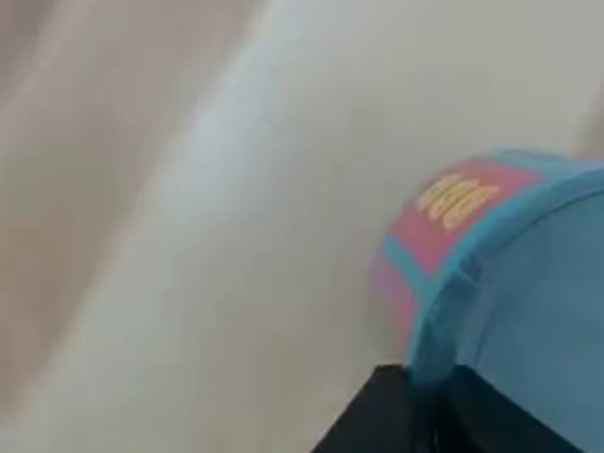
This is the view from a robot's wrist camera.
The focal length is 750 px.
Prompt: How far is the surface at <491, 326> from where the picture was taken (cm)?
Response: Roughly 11.5 centimeters.

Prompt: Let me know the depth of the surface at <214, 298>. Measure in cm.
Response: That's 19.2 centimeters.

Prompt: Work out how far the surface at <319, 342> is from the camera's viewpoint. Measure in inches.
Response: Estimated at 7.5 inches.

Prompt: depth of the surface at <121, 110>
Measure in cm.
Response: About 19.7 centimeters.

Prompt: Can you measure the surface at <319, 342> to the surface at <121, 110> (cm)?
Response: Close to 7.7 centimeters.

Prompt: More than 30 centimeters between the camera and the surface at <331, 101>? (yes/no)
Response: no

